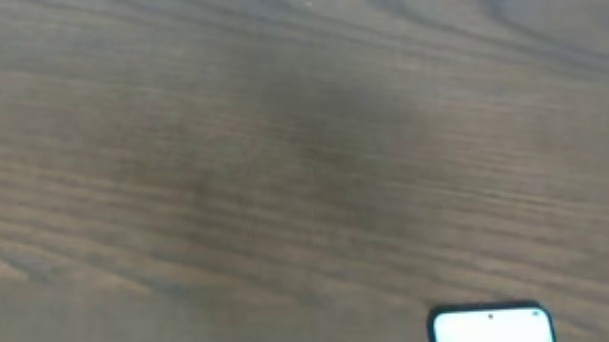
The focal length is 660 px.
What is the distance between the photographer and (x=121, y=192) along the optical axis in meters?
0.412

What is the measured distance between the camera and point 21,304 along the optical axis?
1.222ft

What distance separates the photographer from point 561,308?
1.386ft

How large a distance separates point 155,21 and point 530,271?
30.6 cm

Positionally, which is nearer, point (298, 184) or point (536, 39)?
point (298, 184)

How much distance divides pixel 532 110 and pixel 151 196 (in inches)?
10.76

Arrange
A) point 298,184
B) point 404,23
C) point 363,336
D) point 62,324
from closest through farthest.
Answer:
point 62,324 → point 363,336 → point 298,184 → point 404,23

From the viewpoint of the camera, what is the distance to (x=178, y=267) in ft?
1.302

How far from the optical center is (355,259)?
41.6 cm

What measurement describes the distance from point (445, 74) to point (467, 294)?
0.162 metres

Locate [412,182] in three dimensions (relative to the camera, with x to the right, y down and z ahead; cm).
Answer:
(7.0, 0.8, 44.7)

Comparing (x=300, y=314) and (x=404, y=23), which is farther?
(x=404, y=23)

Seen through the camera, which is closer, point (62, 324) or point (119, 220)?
point (62, 324)

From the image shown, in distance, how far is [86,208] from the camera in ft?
1.328

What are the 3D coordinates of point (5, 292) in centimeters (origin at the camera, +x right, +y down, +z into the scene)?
(-17.7, 7.1, 37.4)

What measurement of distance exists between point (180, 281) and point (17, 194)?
11.8 cm

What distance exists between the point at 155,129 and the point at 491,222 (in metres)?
0.229

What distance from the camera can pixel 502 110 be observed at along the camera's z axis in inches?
18.98

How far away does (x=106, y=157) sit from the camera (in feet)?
1.383

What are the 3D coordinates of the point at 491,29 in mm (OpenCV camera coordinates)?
(138, -104, 513)

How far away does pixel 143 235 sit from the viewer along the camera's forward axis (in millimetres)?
402

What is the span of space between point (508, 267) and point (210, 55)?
24.4 cm

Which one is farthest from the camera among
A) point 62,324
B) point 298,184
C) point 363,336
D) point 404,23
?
point 404,23
